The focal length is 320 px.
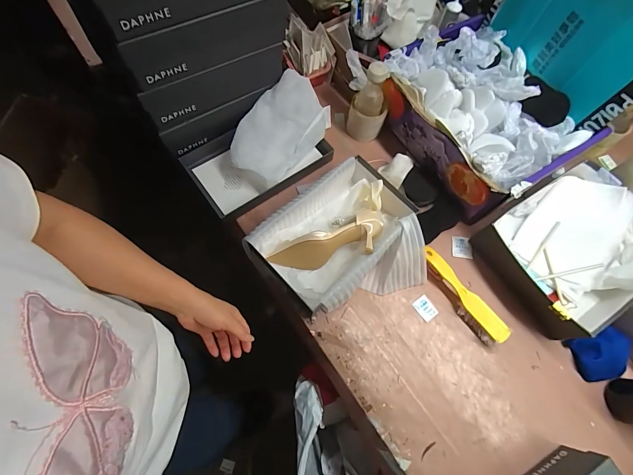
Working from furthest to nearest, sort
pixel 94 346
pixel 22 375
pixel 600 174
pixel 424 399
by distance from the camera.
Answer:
1. pixel 600 174
2. pixel 424 399
3. pixel 94 346
4. pixel 22 375

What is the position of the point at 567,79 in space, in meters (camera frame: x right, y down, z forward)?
(0.523, -0.328, 0.669)

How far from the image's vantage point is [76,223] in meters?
0.386

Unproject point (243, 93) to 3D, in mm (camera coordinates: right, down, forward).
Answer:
(-161, -318, 709)

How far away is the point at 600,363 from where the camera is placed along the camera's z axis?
23.85 inches

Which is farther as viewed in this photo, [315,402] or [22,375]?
[315,402]

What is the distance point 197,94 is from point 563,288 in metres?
0.842

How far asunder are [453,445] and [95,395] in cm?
58.1

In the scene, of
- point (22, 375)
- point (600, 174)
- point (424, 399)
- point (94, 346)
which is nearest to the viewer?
point (22, 375)

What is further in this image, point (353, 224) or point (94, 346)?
point (353, 224)

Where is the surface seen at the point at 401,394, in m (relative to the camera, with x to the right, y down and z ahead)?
(0.158, 0.290, 0.596)

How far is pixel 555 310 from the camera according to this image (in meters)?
0.573

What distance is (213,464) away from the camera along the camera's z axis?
1112 millimetres

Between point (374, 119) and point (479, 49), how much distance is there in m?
0.255

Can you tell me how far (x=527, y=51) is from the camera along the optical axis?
71.8 cm

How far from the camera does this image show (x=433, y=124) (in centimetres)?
66.7

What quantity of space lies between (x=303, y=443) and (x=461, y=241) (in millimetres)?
531

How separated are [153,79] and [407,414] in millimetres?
742

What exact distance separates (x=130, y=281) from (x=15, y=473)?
0.257 m

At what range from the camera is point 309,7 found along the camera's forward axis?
0.822 m

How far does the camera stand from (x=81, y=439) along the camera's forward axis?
24.8cm

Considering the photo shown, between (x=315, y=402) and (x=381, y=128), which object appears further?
(x=381, y=128)

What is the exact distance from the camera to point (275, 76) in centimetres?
73.3
